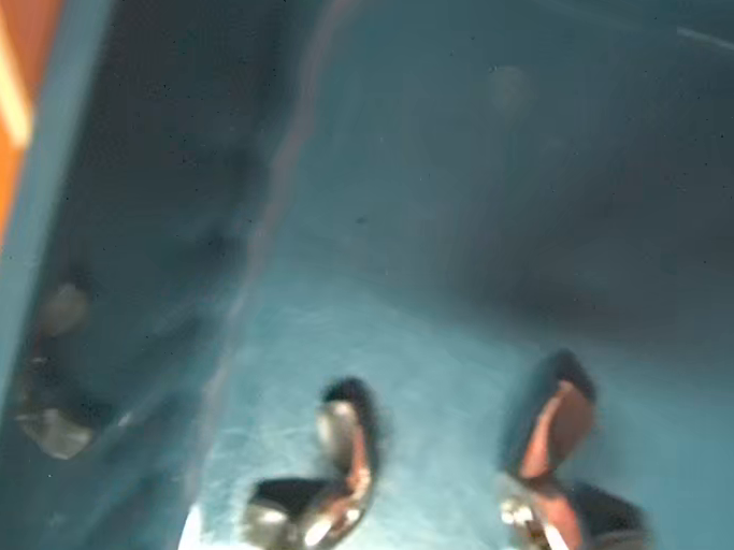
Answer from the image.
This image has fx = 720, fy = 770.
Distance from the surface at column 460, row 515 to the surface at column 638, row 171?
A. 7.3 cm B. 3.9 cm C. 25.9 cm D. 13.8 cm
A
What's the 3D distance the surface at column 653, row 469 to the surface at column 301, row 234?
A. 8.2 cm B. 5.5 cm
A
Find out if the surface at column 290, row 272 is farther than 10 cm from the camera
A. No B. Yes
B
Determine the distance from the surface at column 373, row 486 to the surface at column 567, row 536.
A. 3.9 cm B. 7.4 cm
A
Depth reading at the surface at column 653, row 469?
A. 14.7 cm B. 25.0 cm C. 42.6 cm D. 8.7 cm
A
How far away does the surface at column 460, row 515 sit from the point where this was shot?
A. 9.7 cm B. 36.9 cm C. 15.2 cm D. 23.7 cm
C
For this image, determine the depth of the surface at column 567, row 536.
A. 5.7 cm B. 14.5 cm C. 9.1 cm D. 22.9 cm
B
